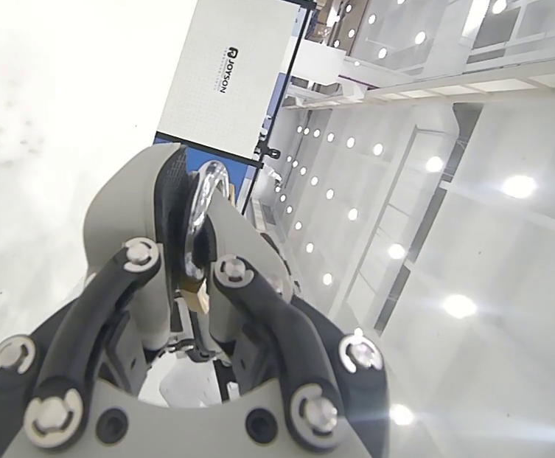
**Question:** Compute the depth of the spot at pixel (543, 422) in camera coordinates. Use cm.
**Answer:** approximately 737.1 cm

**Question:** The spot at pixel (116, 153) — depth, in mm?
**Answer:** approximately 454 mm

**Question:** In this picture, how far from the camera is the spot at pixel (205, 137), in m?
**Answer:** approximately 3.273 m

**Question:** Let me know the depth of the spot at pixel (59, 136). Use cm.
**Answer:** approximately 26.0 cm

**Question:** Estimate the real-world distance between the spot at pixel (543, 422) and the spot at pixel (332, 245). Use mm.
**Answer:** approximately 5721 mm

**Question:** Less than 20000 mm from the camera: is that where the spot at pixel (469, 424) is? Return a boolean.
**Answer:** true

